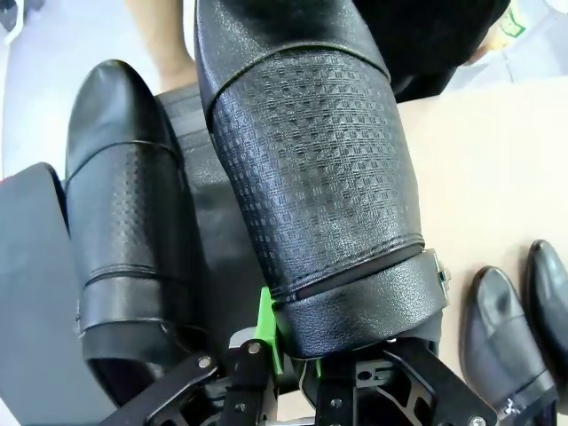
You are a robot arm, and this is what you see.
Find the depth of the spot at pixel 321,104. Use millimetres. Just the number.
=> 99
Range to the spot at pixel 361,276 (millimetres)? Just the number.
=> 97
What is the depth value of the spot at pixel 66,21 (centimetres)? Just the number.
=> 129.3
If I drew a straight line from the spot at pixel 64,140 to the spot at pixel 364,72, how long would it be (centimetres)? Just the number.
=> 158.3
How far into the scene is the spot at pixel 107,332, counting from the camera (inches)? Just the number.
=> 5.0
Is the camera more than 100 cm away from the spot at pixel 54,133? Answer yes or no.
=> yes
